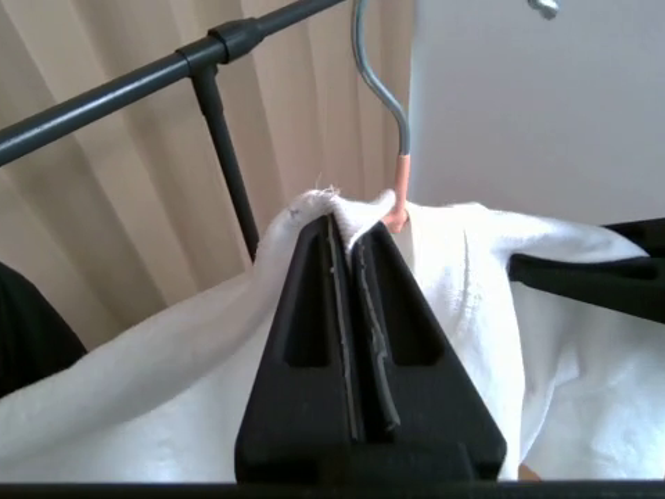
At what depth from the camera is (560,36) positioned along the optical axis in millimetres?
845

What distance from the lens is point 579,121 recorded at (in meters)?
0.92

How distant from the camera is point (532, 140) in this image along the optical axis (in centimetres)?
100.7

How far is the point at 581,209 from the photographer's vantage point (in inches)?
40.85

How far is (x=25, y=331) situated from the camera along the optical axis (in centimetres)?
49.2

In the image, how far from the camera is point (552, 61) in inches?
34.69

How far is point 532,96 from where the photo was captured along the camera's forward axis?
94.6 cm
